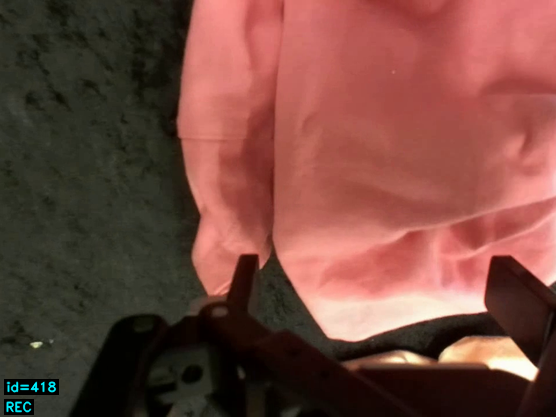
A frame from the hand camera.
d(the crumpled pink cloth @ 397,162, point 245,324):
81 millimetres.
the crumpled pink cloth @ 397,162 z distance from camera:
152 millimetres.
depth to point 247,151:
183 millimetres.
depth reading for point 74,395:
253 millimetres.
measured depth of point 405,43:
166 millimetres.
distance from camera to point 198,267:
199 millimetres.
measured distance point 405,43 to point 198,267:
131 millimetres.
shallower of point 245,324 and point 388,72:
Point 245,324.
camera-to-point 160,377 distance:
104 millimetres.
